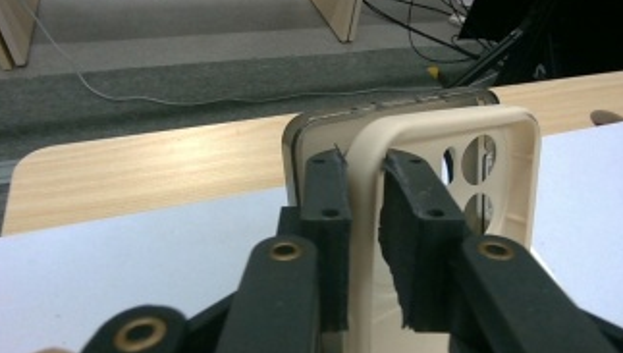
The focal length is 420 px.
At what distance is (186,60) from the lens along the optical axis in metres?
1.561

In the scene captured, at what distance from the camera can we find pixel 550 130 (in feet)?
1.355

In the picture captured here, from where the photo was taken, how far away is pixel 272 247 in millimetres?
73

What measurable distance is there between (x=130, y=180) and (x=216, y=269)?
116 mm

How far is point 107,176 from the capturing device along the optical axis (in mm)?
320

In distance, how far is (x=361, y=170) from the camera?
105mm

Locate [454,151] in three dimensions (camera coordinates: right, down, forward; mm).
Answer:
(52, -9, 149)

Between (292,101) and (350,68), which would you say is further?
(350,68)

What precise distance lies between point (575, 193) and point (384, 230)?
296 millimetres

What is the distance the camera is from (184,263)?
0.254 meters

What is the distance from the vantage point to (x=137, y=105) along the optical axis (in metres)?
1.376

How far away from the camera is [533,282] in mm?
63

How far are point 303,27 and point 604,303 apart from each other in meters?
1.718

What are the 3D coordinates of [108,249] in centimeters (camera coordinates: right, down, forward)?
(-12.0, 4.3, 25.5)

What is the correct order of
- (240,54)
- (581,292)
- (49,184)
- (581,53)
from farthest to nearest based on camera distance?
(240,54)
(581,53)
(49,184)
(581,292)

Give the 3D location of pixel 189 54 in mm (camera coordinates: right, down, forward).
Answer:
(-459, -462, 1588)

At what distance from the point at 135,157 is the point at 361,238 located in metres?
0.279

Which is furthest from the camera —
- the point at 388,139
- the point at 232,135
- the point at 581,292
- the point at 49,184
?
the point at 232,135

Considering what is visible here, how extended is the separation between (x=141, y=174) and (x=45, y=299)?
4.58 inches

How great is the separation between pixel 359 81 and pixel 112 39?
3.164 feet

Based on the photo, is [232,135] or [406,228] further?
[232,135]

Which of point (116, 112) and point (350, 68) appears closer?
point (116, 112)

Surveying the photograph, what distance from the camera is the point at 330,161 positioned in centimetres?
11.1
